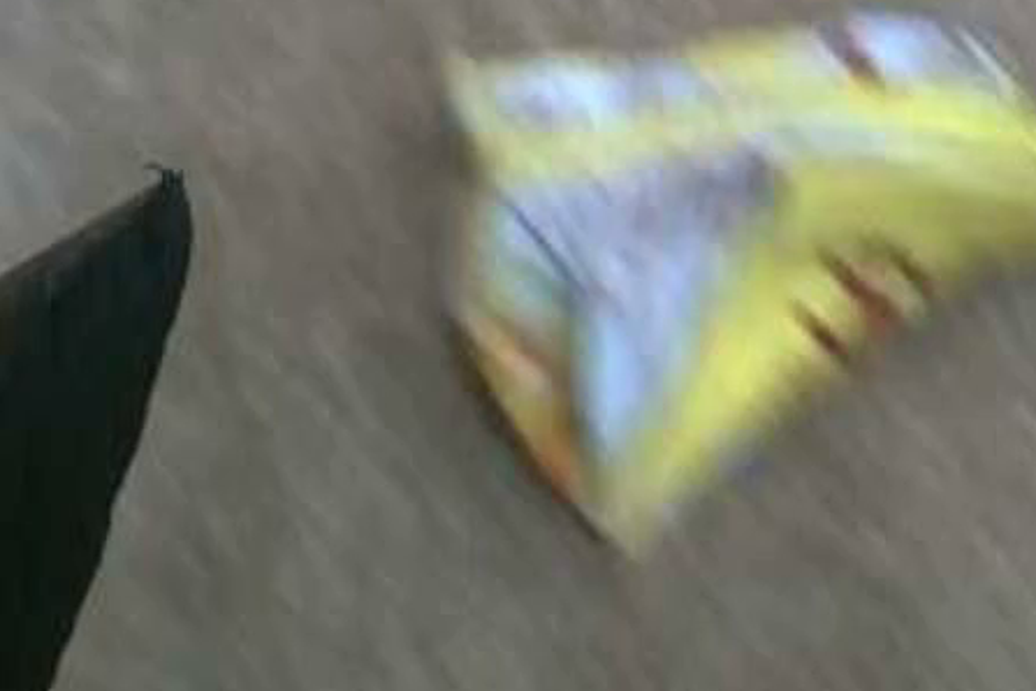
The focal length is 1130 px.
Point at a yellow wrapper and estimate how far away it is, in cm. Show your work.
Location: (740, 249)
Edge pixels: (471, 357), (947, 26)
Apparent span = √((947 - 471)² + (357 - 26)²) = 580 px
Real span ≈ 9.6 cm
Depth = focal length × real span / apparent span = 1130 × 9.6 / 580 = 18.7 cm
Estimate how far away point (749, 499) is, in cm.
18.7
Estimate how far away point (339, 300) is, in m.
0.204
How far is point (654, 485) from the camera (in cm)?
18.5
